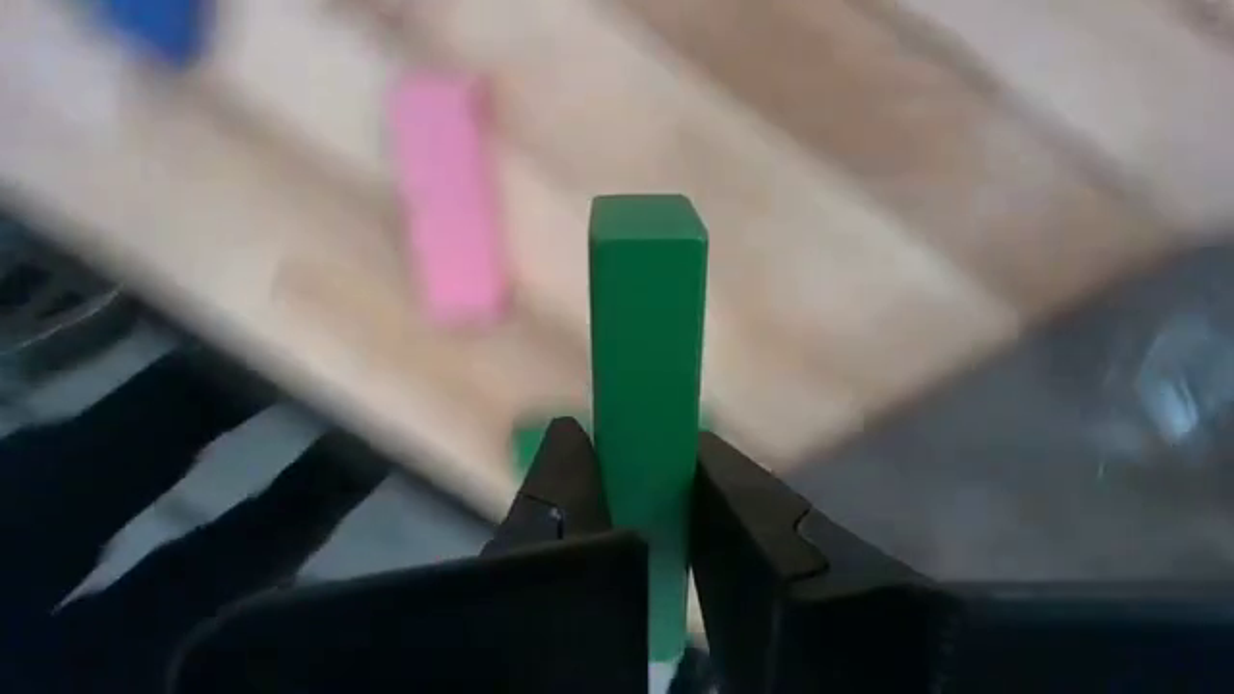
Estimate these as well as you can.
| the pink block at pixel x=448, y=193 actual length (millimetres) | 85 |
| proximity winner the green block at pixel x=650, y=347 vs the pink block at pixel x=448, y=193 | green block |
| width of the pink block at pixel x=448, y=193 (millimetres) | 30 |
